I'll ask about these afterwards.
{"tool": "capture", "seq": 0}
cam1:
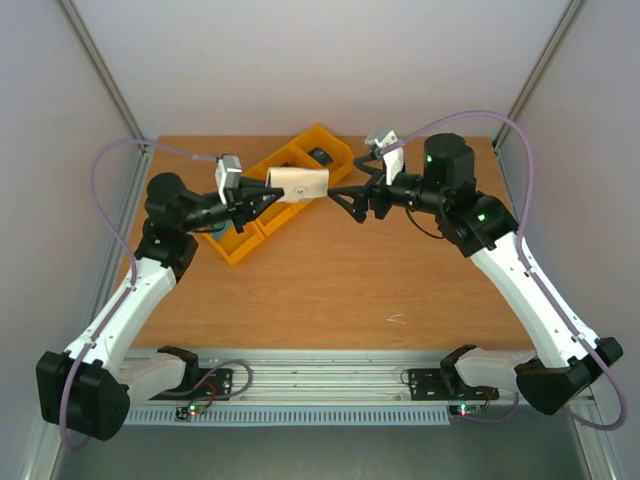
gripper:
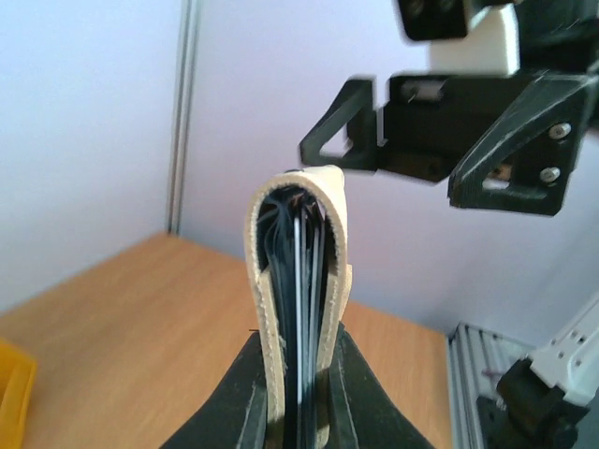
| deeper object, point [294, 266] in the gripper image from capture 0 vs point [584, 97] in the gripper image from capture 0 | Point [584, 97] in the gripper image from capture 0 |
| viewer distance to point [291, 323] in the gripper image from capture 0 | 7.0 centimetres |
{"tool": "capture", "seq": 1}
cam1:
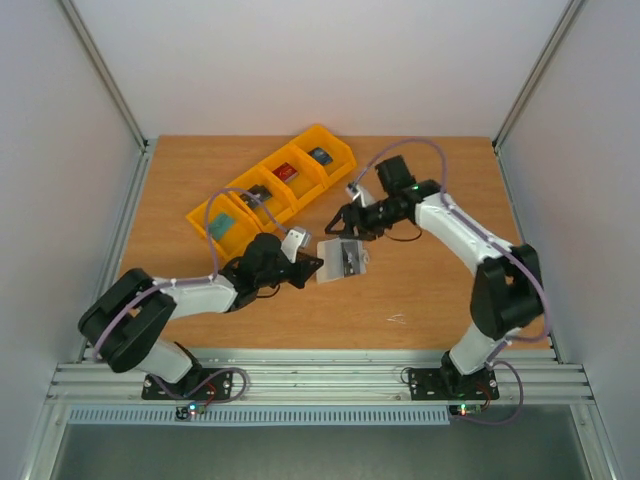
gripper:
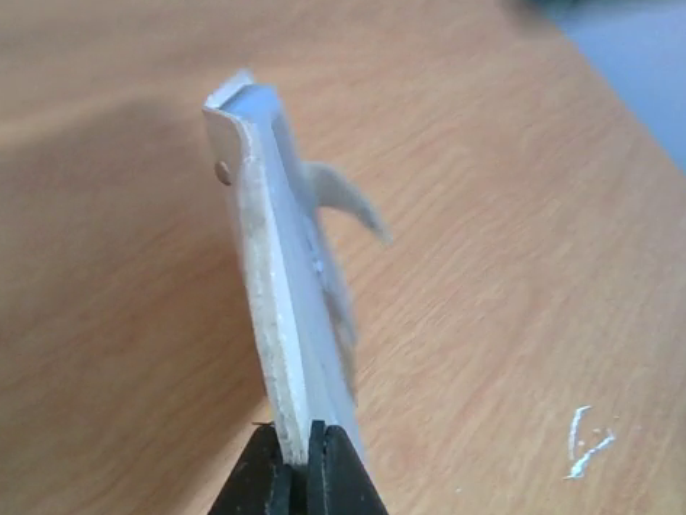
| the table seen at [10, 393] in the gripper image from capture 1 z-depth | 15.5 centimetres |
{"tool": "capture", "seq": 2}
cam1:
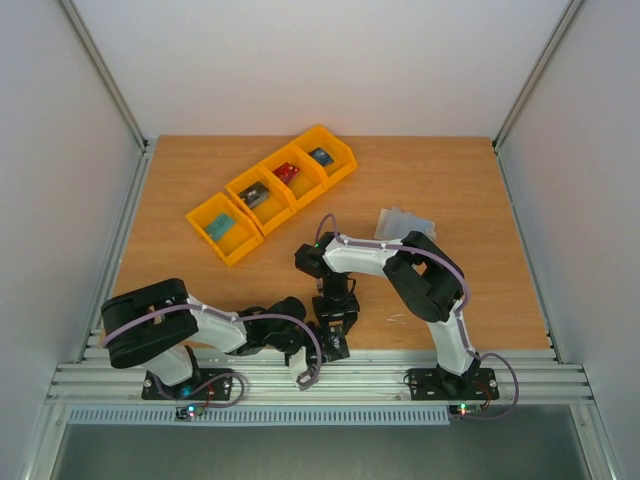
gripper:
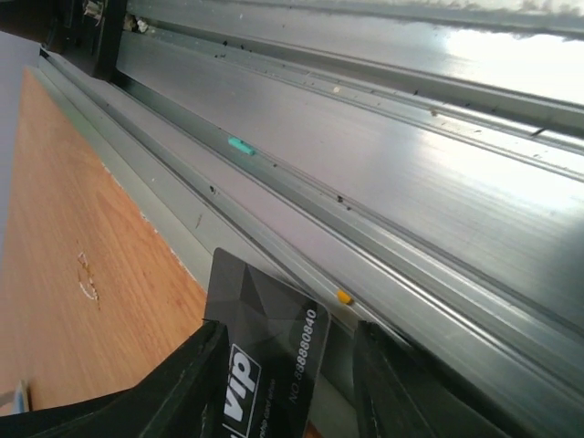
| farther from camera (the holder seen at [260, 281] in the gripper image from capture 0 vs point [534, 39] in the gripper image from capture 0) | Point [534, 39] in the gripper image from capture 0 |
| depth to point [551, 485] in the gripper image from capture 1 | 26.0 centimetres |
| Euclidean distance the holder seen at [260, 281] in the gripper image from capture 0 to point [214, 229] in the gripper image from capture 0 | 86.6 centimetres |
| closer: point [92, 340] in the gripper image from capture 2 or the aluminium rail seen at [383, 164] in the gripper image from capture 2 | The aluminium rail seen at [383, 164] in the gripper image from capture 2 |
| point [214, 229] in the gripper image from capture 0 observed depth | 91.1 centimetres |
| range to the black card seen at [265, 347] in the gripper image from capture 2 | 10.4 centimetres |
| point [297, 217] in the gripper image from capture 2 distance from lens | 9.8 centimetres |
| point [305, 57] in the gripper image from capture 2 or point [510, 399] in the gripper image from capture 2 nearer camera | Point [510, 399] in the gripper image from capture 2 |
